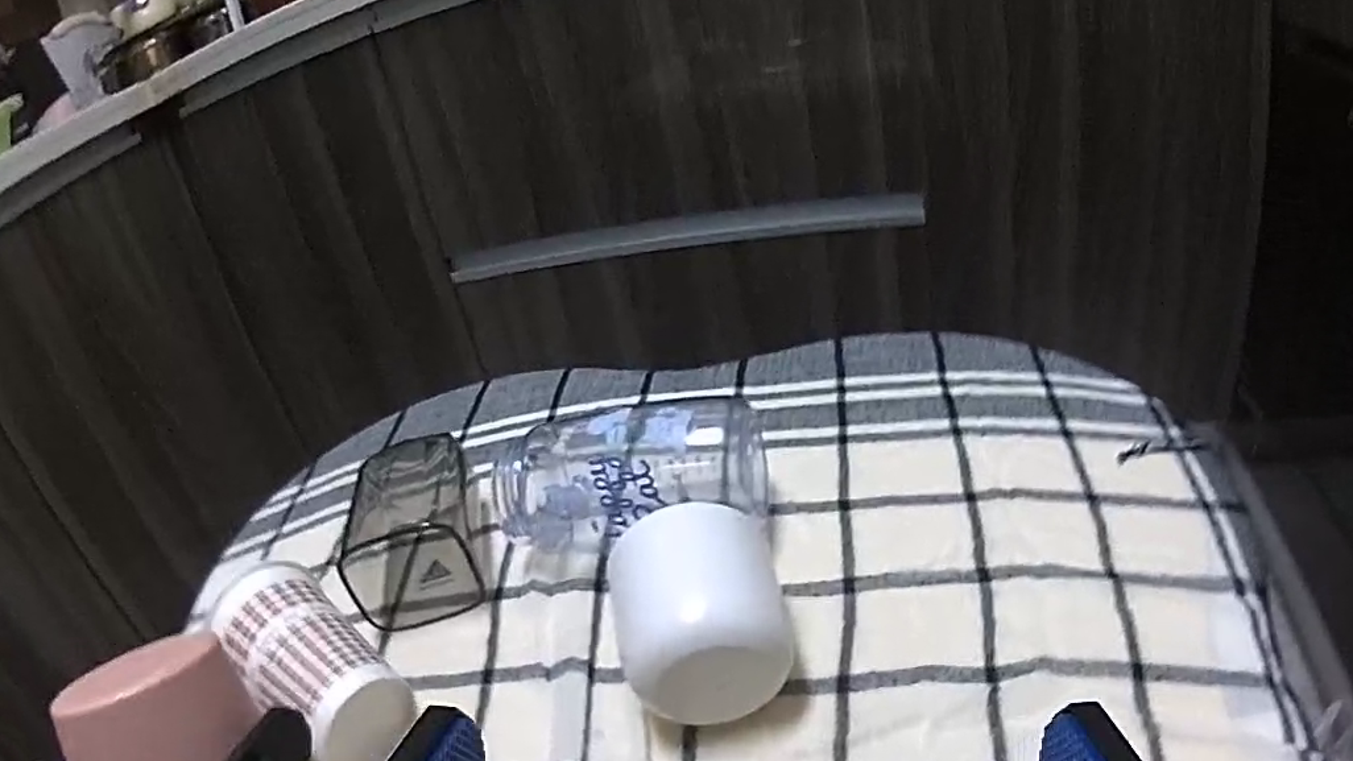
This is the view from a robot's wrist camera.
Quick one: depth of the white cup @ (x=694, y=580) in metres? A rough figure will do. Reply in plain English. -> It's 0.29 m away.
I'm curious how wide the white cup @ (x=694, y=580) is. Give it in metres. A rough figure will do. Reply in plain English. -> About 0.06 m, judging by the image.
I need the actual distance from the white cup @ (x=694, y=580) to the red-checked paper cup @ (x=298, y=652), not the on-screen one. Give it in metres. A rough figure will do. Reply in plain English. -> ~0.17 m
distance camera the red-checked paper cup @ (x=298, y=652)
Give it in metres. A rough figure will do. Reply in plain English. -> 0.29 m from the camera.
